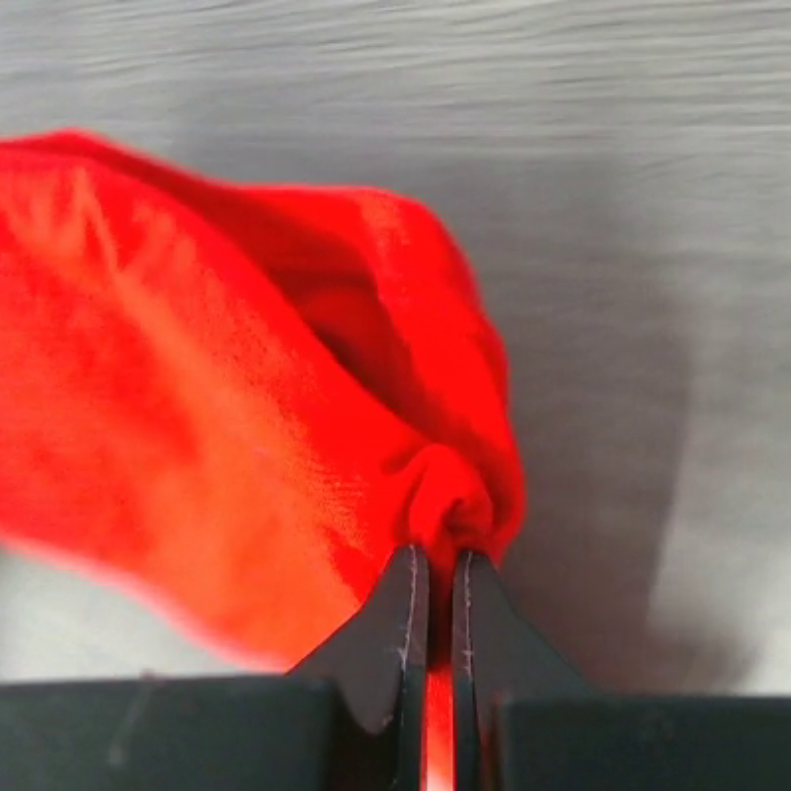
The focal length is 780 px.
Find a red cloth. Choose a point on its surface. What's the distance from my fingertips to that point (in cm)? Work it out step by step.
Where the fingertips would meet: at (445, 567), depth: about 14.9 cm
Red cloth: at (208, 390), depth: about 17.4 cm
Ahead = object depth - fingertip depth = 17.4 - 14.9 = 2.5 cm
Right of the fingertips: about -5.4 cm
Down from the fingertips: about -3.7 cm
Total distance = sqrt(ahead^2 + right^2 + down^2) = sqrt(2.5^2 + (-5.4)^2 + (-3.7)^2) = 7.0 cm
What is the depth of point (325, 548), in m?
0.156
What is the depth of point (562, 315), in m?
0.246
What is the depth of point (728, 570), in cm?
23.3
